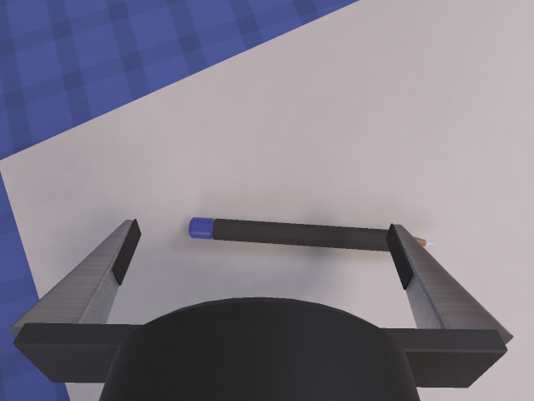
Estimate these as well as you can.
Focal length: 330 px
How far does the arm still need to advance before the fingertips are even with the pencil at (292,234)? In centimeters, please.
1.9 cm
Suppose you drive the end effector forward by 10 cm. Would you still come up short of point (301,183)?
No
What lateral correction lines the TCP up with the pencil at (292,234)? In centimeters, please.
1.3 cm to the right
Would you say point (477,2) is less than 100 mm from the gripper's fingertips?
No
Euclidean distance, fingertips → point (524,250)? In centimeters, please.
13.0 cm
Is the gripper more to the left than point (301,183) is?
Yes
